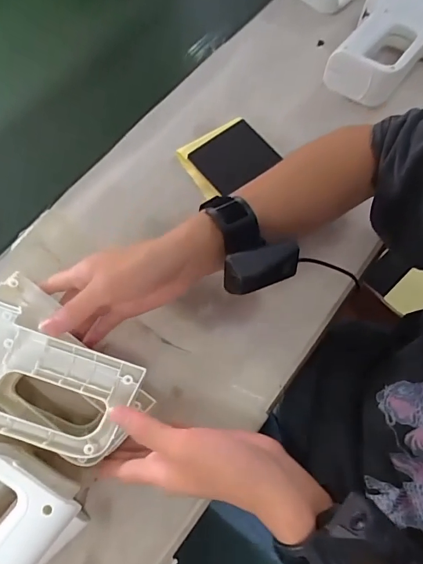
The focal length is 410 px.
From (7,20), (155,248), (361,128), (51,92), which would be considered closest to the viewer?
(155,248)

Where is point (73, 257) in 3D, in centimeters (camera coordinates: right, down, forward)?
(-15.2, -2.4, 46.0)

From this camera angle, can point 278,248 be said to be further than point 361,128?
No

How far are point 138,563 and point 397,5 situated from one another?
0.722 metres

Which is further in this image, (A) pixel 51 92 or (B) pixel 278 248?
(A) pixel 51 92

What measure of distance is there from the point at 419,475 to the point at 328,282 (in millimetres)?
204

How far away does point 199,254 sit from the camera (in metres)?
0.356

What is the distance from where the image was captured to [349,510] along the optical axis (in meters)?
0.239

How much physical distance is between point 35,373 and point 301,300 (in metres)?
0.272

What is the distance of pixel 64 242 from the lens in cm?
46.9

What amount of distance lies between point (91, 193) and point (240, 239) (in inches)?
9.28

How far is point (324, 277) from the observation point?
0.447 metres

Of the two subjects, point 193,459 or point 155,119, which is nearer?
point 193,459

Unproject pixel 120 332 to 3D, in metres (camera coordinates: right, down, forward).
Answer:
(-0.097, 0.056, 0.438)

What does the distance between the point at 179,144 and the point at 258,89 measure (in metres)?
0.148

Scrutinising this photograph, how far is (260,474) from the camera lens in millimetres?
264

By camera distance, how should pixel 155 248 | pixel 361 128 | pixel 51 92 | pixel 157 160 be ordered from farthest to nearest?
pixel 51 92
pixel 157 160
pixel 361 128
pixel 155 248

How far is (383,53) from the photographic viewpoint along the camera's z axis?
0.601 meters

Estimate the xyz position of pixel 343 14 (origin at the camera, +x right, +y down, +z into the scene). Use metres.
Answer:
(0.192, -0.383, 0.642)

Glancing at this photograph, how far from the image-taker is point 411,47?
1.859 feet

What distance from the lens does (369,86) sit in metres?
0.555

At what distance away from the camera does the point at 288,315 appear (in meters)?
0.443

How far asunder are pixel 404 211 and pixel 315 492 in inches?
10.10
